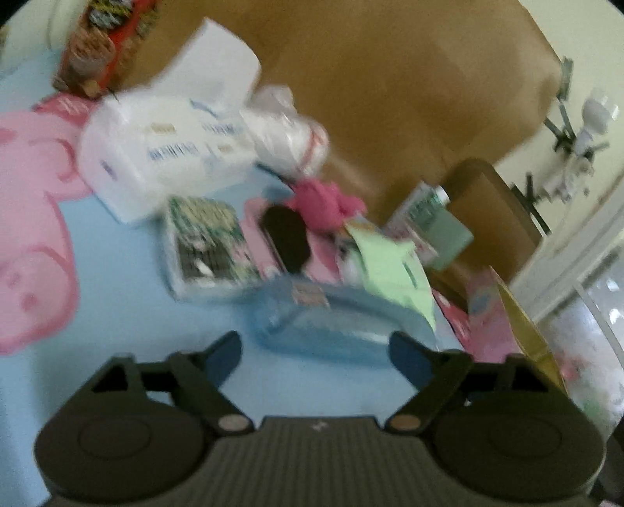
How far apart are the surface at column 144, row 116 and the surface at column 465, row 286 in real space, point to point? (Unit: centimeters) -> 60.0 centimeters
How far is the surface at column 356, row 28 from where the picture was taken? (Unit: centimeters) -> 32.3 centimeters
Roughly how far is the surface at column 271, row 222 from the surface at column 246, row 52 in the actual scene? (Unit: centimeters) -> 14.8 centimeters
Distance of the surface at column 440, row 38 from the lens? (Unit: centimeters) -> 31.9 centimeters
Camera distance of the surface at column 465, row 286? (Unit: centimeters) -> 55.1 centimeters
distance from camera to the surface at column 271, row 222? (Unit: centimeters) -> 24.2 centimeters
